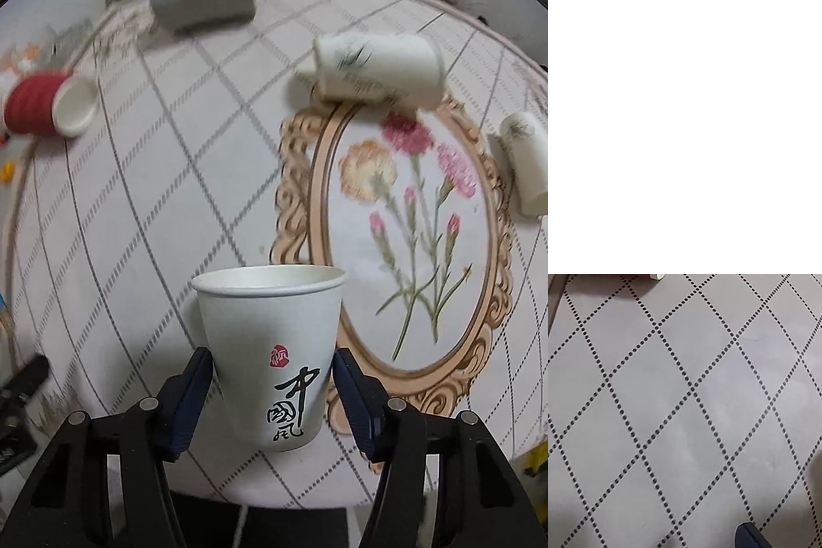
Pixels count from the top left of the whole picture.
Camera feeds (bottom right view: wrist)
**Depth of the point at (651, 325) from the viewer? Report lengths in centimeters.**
19.7

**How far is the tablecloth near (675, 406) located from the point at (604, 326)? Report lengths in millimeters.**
96

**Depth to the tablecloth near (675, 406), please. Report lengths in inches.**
7.2

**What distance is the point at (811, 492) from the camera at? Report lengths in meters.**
0.179

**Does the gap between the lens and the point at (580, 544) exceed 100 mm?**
Yes.

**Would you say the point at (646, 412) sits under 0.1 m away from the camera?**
No.

